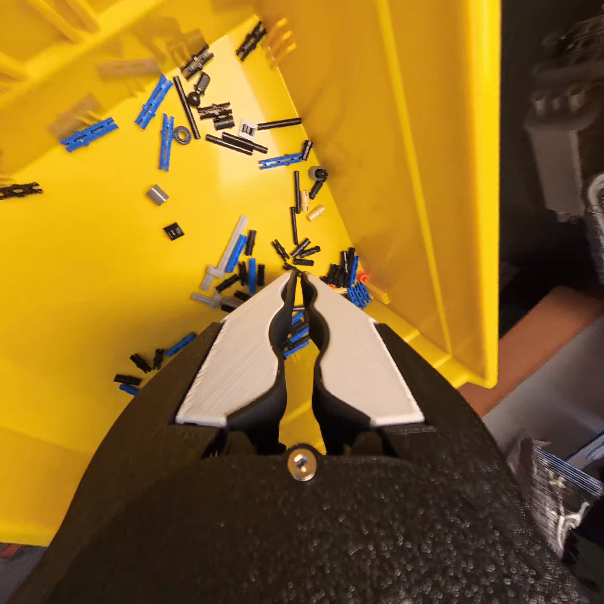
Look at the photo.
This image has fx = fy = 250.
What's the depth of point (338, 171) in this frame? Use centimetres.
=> ~13.7 centimetres
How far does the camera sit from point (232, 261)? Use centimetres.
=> ~15.1 centimetres
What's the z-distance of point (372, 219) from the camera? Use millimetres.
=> ~138 millimetres
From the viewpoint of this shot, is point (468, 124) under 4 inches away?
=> yep
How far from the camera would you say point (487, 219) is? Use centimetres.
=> ~8.1 centimetres
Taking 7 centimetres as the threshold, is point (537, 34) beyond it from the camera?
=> yep
